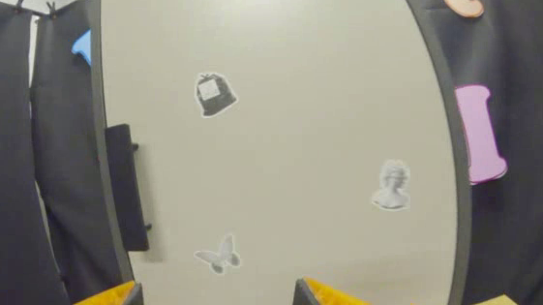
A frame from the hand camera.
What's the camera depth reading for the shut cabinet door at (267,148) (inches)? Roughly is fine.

Maybe 12 inches.

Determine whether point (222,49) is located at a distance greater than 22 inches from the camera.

No

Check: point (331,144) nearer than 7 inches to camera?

No

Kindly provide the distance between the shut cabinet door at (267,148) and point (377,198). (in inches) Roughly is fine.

My estimate is 5 inches.

